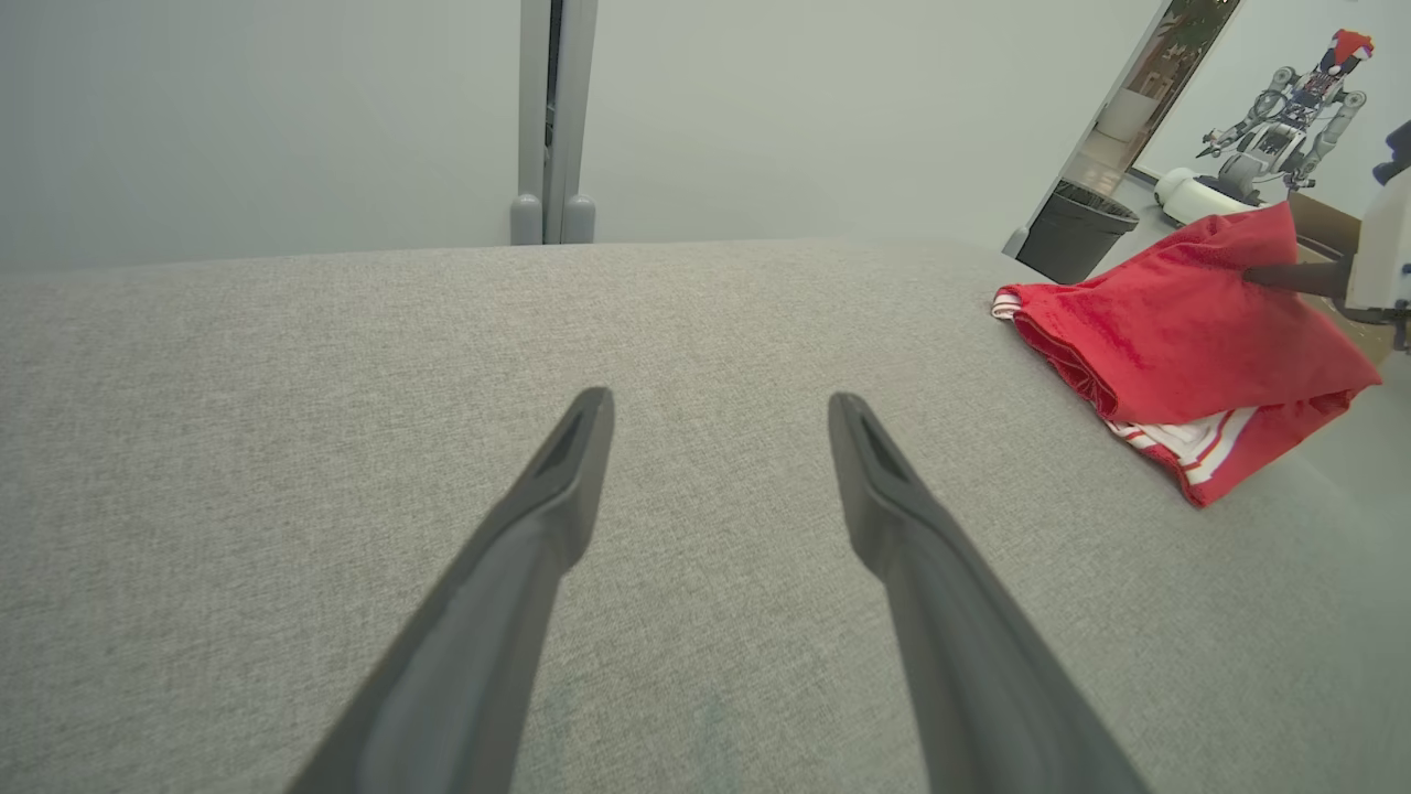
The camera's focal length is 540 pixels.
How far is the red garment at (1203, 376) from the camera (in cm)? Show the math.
True size ~ 16.9 cm
Endpoints: (1137, 254), (1254, 470)
Apparent size = sqrt((1254 - 1137)**2 + (470 - 254)**2) = 246 px
Distance = focal length * true size / apparent size = 540 * 16.9 / 246 = 37.1 cm
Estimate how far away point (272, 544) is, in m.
0.169
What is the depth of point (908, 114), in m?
0.860
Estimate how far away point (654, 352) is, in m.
0.289
